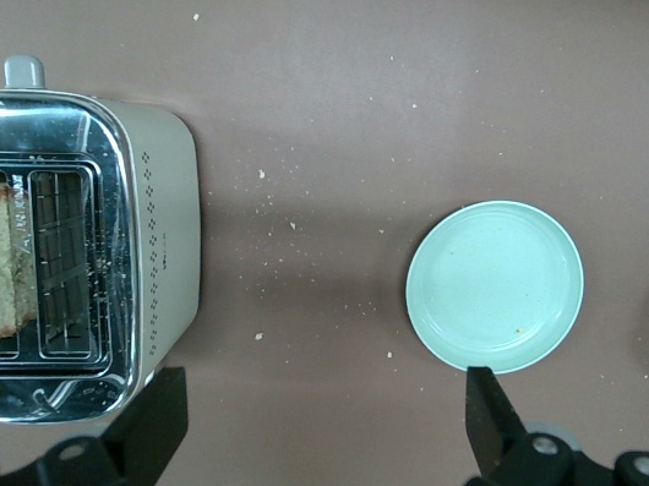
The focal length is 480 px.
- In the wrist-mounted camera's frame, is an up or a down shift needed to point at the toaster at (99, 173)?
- Direction: up.
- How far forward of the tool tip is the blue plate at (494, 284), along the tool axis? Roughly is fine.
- Around 372 mm to go.
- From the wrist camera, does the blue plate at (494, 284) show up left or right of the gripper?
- Right, judging by the image.
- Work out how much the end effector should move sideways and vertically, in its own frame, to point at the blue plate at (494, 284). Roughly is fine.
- Move the gripper 165 mm right and 70 mm down.
